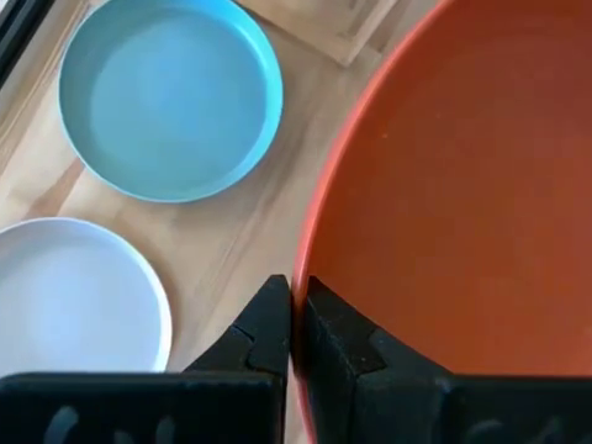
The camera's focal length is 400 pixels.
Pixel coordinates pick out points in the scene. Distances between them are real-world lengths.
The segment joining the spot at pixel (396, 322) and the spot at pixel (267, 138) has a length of 244 mm.
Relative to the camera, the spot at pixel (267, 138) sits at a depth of 345 mm.
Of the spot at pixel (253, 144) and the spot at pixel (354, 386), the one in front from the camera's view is the spot at pixel (354, 386).
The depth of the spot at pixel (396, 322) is 132 mm.
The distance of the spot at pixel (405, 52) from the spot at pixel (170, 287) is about 291 mm.
